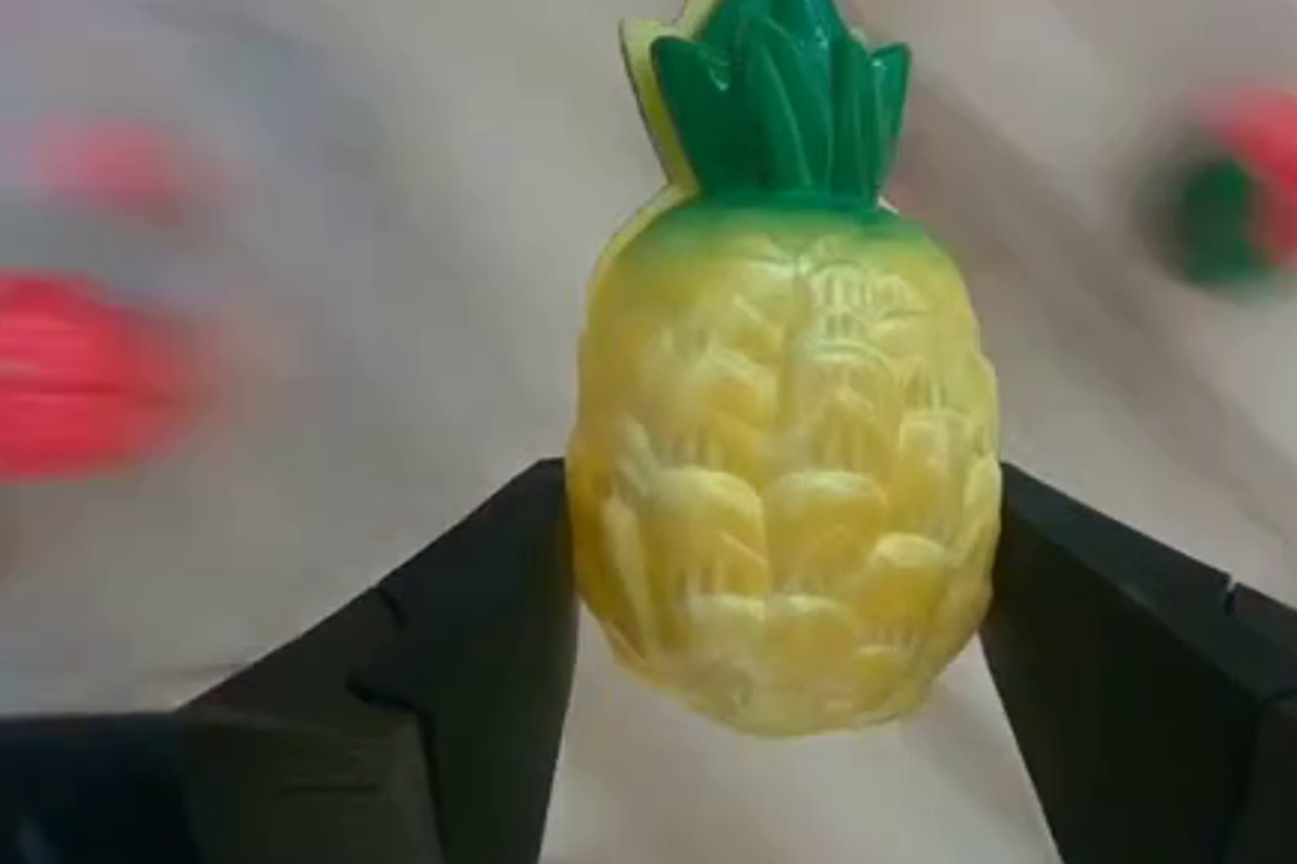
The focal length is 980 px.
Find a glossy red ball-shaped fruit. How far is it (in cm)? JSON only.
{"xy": [34, 381], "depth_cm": 25.6}
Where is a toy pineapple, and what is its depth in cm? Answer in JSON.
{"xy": [784, 464], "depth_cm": 8.4}
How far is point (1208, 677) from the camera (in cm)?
6.4
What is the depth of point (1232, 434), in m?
0.243
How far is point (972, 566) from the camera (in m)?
0.090
